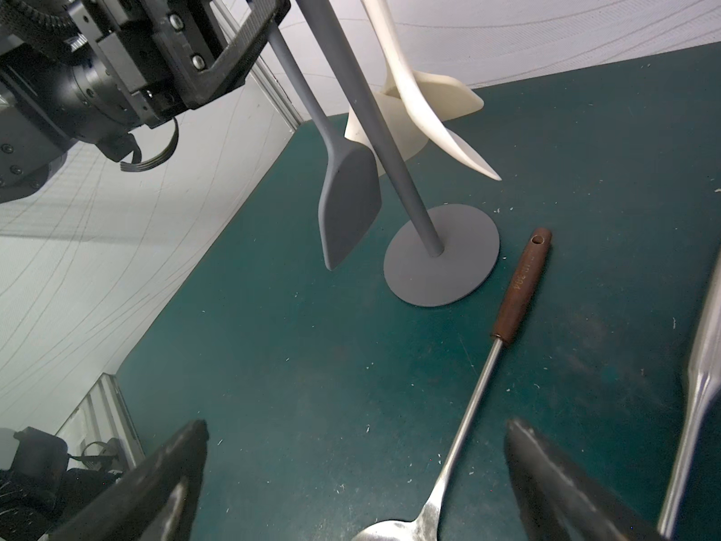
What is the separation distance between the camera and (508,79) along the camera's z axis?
508 millimetres

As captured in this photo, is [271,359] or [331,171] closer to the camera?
[331,171]

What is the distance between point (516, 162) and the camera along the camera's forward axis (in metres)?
0.398

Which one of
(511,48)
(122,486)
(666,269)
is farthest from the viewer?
(511,48)

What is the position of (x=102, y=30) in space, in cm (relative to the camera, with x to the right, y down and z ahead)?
(-14.5, -12.6, 16.3)

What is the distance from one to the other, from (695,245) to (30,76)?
515 millimetres

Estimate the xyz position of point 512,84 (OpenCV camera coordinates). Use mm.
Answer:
(243, -279, 491)

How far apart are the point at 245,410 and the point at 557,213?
0.427 m

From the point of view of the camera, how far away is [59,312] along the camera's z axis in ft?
1.857

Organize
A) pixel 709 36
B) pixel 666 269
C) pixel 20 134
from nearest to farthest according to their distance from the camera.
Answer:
pixel 20 134 < pixel 666 269 < pixel 709 36

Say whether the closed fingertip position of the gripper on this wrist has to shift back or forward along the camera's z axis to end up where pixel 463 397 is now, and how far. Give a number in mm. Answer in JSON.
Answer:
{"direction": "forward", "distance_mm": 182}

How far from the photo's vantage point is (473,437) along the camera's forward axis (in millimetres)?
258

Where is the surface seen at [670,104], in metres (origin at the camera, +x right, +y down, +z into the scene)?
(0.336, -0.169, 0.336)

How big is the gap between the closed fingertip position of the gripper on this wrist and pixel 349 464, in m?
0.232

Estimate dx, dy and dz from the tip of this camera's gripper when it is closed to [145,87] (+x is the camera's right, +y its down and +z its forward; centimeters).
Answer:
(-12.8, -15.2, 8.1)

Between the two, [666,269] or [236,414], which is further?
[236,414]

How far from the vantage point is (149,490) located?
0.227 feet

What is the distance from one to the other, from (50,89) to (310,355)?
1.061ft

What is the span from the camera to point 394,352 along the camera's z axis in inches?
13.15

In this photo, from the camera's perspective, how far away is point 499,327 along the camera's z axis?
0.280m

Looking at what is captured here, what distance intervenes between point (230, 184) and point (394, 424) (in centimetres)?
66.8

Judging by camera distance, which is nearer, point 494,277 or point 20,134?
point 20,134

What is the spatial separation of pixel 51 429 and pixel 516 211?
90.5 cm

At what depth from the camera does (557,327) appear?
27.3 centimetres

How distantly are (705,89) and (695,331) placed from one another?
27.0 cm

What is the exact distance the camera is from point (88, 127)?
0.219 metres

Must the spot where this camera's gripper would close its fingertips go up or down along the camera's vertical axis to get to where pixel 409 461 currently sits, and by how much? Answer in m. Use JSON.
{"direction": "down", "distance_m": 0.107}
